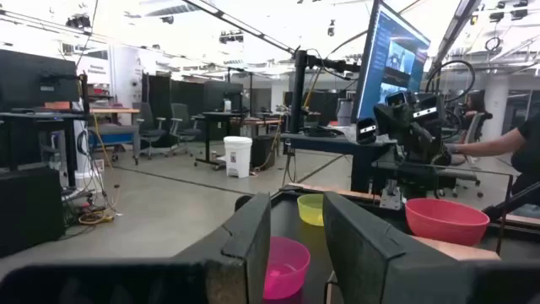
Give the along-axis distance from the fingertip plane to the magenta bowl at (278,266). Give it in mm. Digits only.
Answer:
279
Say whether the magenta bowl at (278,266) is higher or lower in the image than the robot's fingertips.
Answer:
lower
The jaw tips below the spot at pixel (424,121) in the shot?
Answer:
yes
